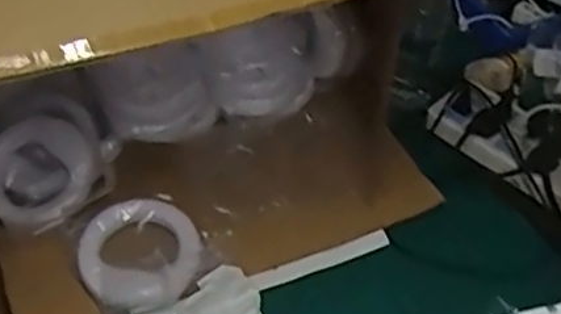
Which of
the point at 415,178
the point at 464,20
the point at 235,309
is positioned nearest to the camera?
the point at 235,309

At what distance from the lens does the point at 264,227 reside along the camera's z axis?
36.10 inches

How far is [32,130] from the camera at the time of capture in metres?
0.928

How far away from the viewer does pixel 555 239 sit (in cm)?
87.2

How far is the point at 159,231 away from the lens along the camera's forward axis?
2.840 ft

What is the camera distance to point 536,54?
3.621 feet

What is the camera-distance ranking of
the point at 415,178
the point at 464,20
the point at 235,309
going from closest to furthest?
the point at 235,309 → the point at 415,178 → the point at 464,20

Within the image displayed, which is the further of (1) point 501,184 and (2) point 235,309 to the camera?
(1) point 501,184

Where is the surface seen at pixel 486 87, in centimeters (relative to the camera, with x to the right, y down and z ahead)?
(28.3, -9.5, 104.7)

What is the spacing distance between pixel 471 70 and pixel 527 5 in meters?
0.188

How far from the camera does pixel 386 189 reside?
921 mm

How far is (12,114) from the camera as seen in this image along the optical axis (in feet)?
2.959

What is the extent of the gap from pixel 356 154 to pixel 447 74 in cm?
28.2

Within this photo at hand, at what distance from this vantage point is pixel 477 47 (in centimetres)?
116.5

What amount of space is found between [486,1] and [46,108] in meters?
0.704

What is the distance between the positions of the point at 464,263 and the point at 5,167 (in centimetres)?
55.8

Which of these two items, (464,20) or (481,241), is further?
(464,20)

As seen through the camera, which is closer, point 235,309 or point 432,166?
point 235,309

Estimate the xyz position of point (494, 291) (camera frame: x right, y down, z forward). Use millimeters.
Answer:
(240, 150, 848)

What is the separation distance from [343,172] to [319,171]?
0.101 feet

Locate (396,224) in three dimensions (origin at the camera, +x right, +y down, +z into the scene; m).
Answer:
(0.139, 0.081, 0.912)

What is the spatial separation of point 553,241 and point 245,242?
35.7cm

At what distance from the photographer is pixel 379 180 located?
0.930 metres
